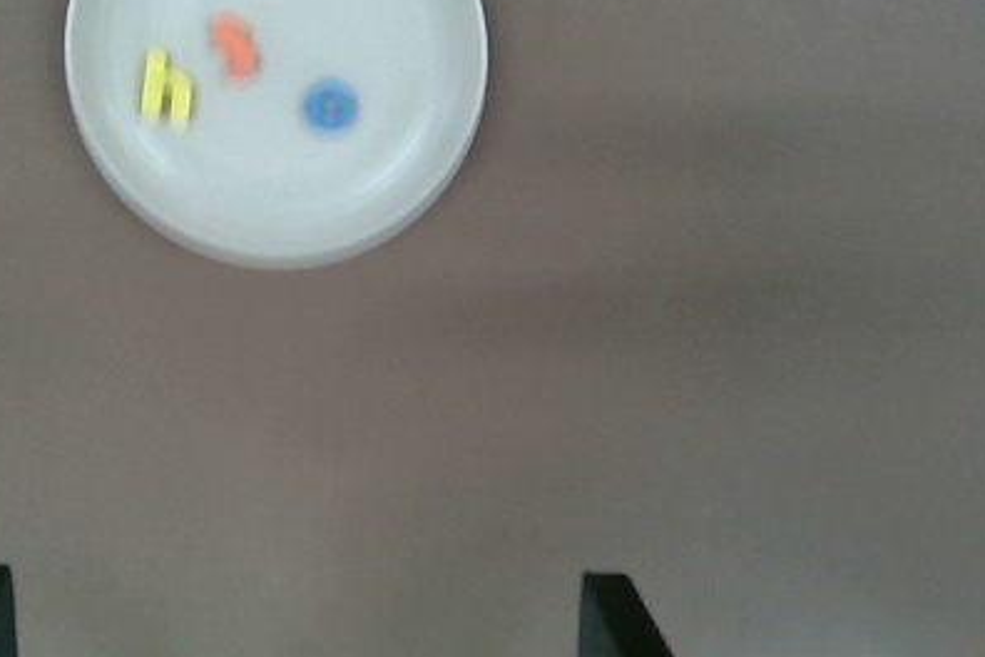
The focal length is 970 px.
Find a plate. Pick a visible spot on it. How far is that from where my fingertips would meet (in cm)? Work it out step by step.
Where the fingertips would meet: at (306, 593), depth ≈ 16.4 cm
Plate: at (389, 177), depth ≈ 48.8 cm
Forward = object depth - fingertip depth = 48.8 - 16.4 = 32.4 cm
Right of the fingertips ≈ 2.1 cm
Down from the fingertips ≈ -9.3 cm
Distance = √(forward² + right² + down²) = √(32.4² + 2.1² + (-9.3)²) = 33.8 cm
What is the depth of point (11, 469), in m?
0.545
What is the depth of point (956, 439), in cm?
57.3
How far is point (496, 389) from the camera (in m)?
0.544
